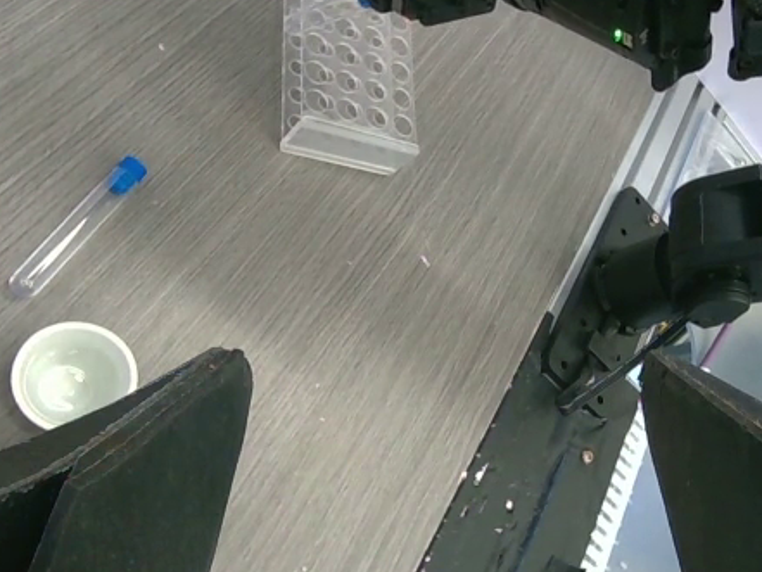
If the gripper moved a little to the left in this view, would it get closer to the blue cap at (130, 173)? yes
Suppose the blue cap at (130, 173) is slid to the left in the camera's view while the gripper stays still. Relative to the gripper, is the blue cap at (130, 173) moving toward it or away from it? away from it
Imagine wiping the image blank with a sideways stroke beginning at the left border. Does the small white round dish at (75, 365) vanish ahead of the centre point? yes
